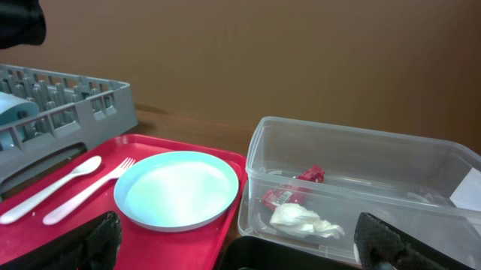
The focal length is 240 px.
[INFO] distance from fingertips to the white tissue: 22 cm.
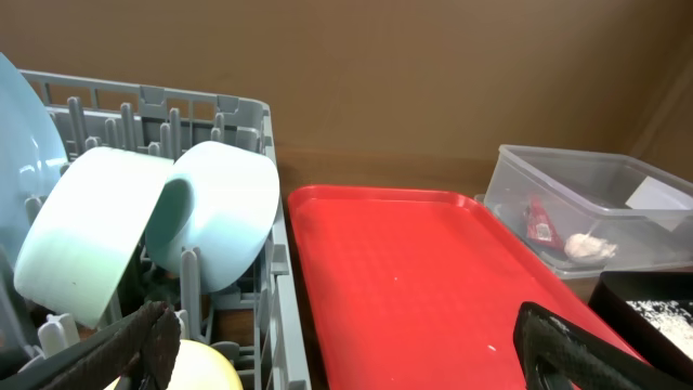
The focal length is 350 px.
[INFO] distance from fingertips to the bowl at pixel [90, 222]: 17 cm.
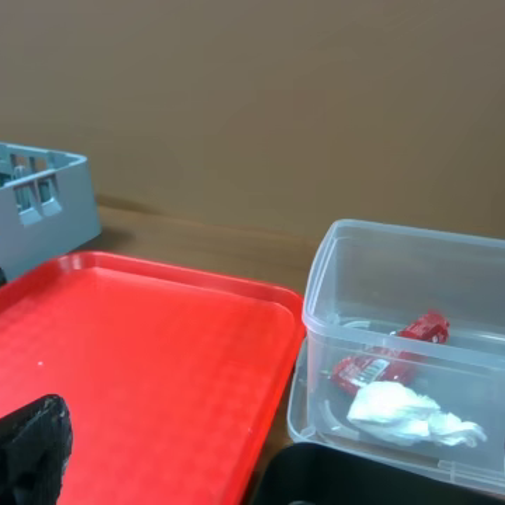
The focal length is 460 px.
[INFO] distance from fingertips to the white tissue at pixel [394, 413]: 22 cm.
